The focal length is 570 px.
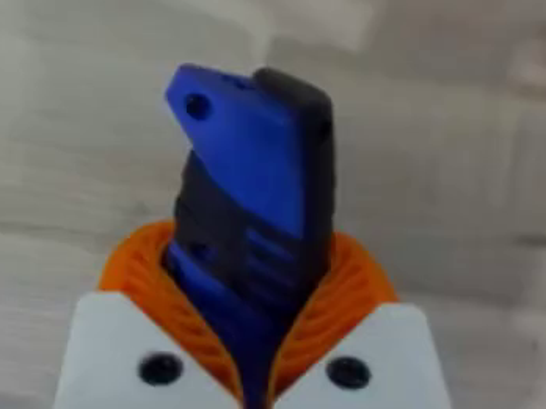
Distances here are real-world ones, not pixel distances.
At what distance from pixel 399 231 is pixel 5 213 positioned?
19.0 cm

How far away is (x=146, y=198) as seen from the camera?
0.27 meters

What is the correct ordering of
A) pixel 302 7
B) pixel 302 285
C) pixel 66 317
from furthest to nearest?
pixel 66 317 > pixel 302 7 > pixel 302 285

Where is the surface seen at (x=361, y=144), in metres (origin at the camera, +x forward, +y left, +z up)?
(0.260, -0.039, 0.027)

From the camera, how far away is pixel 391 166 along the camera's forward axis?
10.36 inches

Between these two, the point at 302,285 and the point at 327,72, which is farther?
the point at 327,72

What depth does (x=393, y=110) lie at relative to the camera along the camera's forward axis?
256mm

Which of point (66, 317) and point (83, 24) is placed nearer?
point (83, 24)

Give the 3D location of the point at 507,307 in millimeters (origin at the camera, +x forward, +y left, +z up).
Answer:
(281, -112, -50)

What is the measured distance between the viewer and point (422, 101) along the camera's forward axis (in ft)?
0.83

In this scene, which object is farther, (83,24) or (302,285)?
(83,24)

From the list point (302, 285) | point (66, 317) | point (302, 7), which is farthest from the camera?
point (66, 317)

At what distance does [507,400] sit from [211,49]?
0.741 ft

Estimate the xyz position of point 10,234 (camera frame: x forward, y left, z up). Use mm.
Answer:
(278, 131, -15)

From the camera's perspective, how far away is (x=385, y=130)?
10.16 inches

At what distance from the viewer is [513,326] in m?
0.28

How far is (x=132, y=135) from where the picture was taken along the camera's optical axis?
262 millimetres

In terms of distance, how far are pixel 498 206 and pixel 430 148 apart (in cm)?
4.2

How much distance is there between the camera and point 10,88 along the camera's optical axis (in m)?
0.26

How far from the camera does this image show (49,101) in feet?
0.85

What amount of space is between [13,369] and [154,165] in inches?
5.57

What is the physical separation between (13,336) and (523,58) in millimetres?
278

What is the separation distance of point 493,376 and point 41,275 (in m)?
0.23
